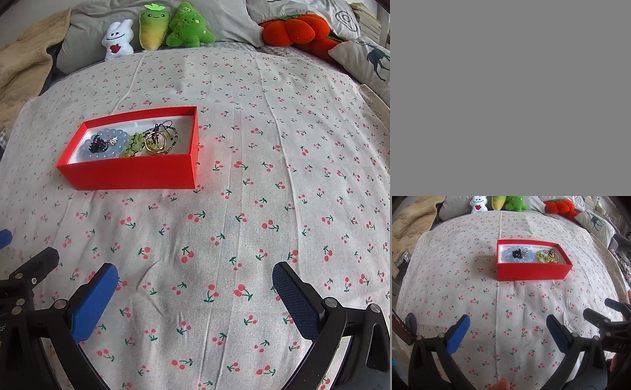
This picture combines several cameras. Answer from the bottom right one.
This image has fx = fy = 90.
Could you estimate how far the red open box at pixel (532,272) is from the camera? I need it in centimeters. 19.1 cm
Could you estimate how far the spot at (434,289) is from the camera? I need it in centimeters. 19.4 cm
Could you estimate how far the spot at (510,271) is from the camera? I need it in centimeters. 18.6 cm
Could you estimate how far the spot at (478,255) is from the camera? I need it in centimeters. 24.5 cm
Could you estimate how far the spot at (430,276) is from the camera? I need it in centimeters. 21.4 cm
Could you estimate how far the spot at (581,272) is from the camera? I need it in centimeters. 23.3 cm
